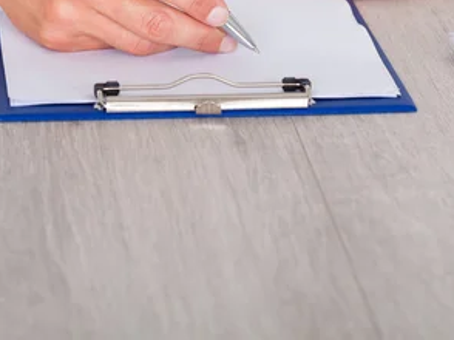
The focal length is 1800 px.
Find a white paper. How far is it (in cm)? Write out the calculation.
Position in the image: (267, 20)
Opposite edges: (5, 70), (369, 36)
Apparent span = √((369 - 5)² + (70 - 36)²) = 366 px
Physical span ≈ 20.7 cm
Distance = focal length · physical span / apparent span = 1800 · 20.7 / 366 = 101.8 cm
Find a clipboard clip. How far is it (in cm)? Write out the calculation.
Position in the image: (204, 104)
Opposite edges: (96, 99), (312, 95)
Apparent span = √((312 - 96)² + (99 - 95)²) = 216 px
Physical span ≈ 11.5 cm
Distance = focal length · physical span / apparent span = 1800 · 11.5 / 216 = 95.8 cm
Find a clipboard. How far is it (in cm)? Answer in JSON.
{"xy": [176, 102], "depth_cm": 95.7}
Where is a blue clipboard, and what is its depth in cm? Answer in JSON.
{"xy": [96, 115], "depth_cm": 95.2}
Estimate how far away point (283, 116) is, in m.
0.96
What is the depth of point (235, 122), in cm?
95.5
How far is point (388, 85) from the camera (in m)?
0.99
